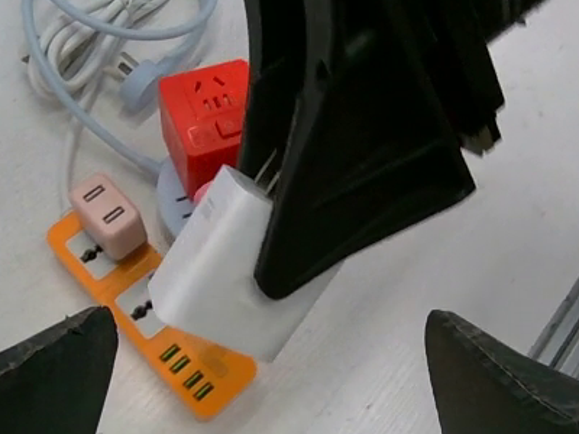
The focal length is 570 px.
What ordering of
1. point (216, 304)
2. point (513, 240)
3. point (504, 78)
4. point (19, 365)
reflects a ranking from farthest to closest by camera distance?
point (504, 78) → point (513, 240) → point (216, 304) → point (19, 365)

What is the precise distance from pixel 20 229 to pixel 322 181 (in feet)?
0.933

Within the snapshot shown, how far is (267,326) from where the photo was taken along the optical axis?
20.8 centimetres

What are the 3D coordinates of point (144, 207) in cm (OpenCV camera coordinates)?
(-10.4, -0.6, 40.9)

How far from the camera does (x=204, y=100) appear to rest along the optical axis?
35.1cm

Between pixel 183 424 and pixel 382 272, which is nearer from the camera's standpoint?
pixel 183 424

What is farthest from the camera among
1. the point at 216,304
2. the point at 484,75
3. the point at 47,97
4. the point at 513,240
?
the point at 513,240

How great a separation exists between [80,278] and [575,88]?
45.2 centimetres

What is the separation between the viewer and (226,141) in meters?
0.341

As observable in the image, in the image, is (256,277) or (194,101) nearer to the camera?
(256,277)

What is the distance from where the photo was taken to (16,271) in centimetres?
37.7

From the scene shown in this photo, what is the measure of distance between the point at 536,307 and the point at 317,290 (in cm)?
28.5

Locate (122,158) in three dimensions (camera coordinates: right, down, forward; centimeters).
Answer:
(-12.3, -4.3, 42.2)

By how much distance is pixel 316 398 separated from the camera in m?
0.377

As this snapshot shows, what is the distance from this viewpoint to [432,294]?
0.421 m

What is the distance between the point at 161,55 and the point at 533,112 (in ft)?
1.051

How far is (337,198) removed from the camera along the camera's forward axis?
0.187m

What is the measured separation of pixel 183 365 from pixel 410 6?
25.7 centimetres

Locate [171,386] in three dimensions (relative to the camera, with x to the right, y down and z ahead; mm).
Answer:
(-72, 104, 339)

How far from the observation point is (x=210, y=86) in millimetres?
355

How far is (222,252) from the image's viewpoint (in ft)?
0.626

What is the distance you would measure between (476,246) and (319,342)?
14.9 cm
